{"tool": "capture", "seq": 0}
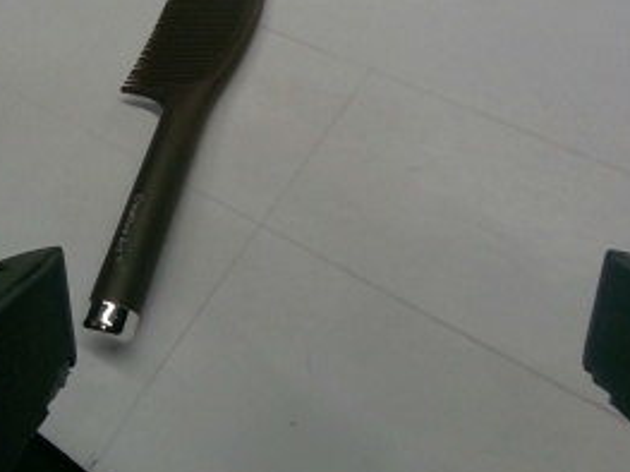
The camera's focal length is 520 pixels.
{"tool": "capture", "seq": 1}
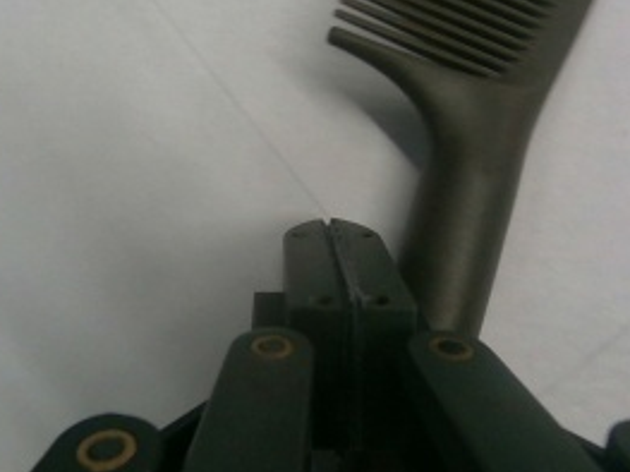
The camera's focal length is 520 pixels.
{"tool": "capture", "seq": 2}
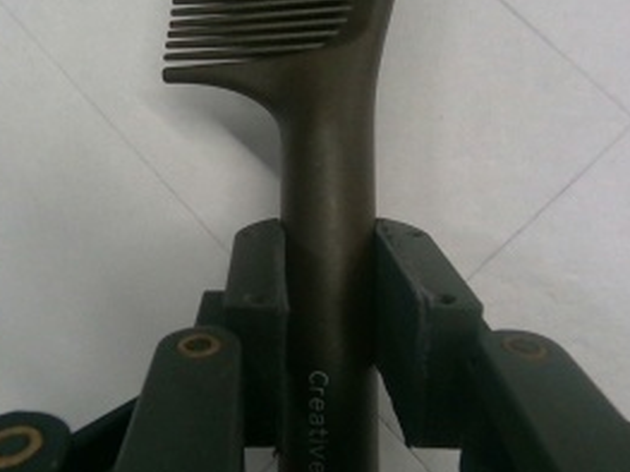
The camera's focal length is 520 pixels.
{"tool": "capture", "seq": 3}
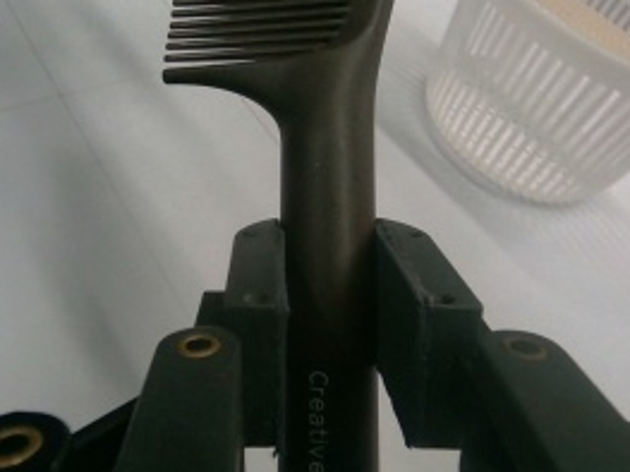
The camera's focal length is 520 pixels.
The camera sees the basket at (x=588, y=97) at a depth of 25 centimetres.
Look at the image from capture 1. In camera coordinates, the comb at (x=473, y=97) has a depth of 10 centimetres.
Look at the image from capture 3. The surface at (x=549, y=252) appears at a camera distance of 29 centimetres.
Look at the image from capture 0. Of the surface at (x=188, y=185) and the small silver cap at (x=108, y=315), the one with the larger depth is the surface at (x=188, y=185).
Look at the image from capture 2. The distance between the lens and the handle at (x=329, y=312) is 8 centimetres.
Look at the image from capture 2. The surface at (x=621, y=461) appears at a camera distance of 5 centimetres.
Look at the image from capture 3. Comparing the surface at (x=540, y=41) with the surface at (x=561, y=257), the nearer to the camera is the surface at (x=540, y=41).
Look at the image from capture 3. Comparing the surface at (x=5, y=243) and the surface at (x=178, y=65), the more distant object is the surface at (x=5, y=243).
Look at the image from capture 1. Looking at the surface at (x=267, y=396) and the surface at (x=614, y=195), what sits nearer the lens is the surface at (x=267, y=396).
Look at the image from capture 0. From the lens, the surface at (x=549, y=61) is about 24 centimetres away.
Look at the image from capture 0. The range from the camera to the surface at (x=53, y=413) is 18 centimetres.
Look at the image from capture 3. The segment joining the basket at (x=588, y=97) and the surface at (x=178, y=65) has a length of 21 centimetres.
